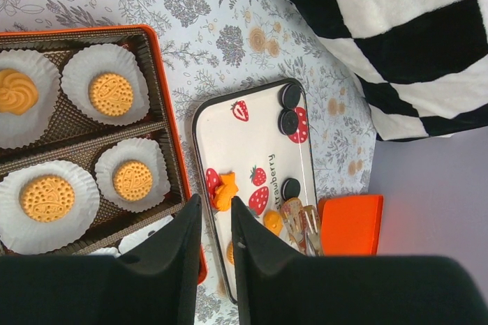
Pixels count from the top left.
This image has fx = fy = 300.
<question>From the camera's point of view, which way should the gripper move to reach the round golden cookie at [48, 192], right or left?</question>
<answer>left</answer>
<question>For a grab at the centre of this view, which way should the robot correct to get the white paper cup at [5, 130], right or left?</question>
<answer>left</answer>
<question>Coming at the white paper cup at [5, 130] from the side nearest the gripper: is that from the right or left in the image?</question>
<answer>right</answer>
